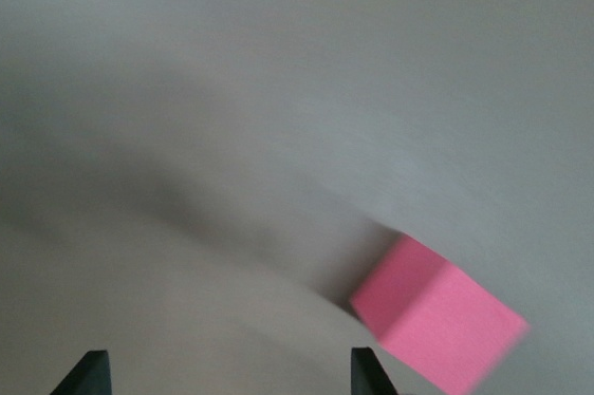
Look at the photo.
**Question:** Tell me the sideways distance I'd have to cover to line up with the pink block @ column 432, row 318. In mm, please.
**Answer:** right by 106 millimeters

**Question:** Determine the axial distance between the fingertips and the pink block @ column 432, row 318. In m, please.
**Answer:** 0.055 meters

